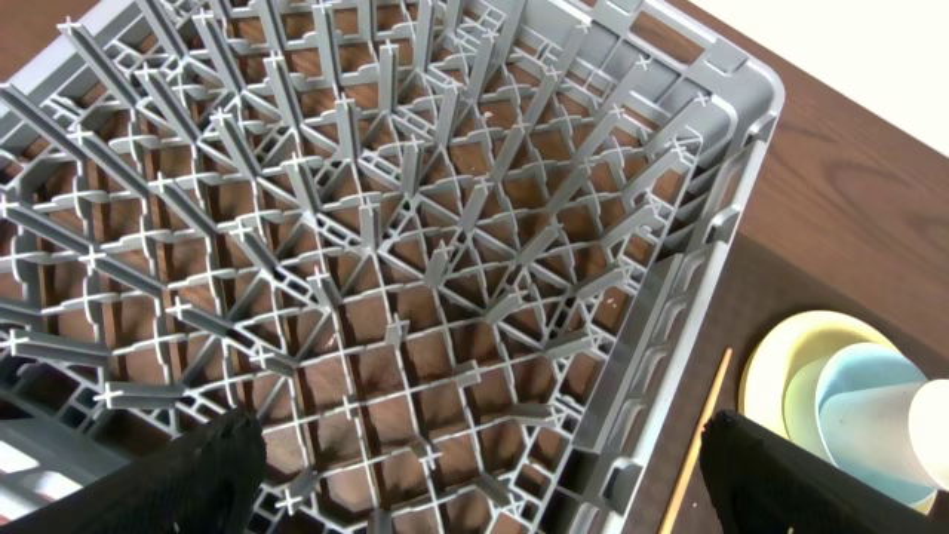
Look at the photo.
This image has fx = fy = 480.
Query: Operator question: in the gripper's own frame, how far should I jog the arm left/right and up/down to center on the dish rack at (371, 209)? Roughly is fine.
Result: 3 inches to the left, then 1 inch down
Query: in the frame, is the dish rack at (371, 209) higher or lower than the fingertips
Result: higher
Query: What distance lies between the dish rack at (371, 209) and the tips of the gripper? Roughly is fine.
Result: about 9 inches
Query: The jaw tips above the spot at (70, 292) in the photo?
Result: no
